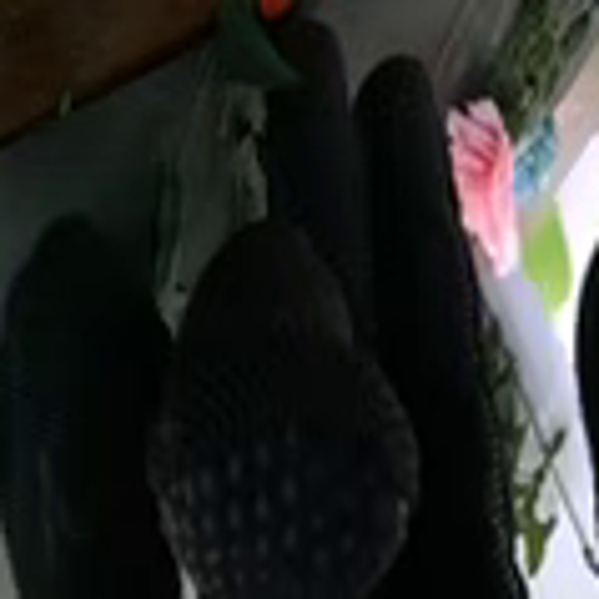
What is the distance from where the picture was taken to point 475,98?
0.280 meters

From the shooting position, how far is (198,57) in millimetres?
135

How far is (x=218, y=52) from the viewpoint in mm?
137

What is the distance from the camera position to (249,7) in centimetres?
13.3

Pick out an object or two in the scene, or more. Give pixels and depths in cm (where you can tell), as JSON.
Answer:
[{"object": "pink flower", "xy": [485, 183], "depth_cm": 25.1}, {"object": "pale green stem", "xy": [213, 178]}]

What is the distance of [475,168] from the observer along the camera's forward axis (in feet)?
0.825

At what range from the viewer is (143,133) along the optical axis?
0.136 metres

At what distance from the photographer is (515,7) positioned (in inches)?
9.67

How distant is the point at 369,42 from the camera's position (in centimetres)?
18.4
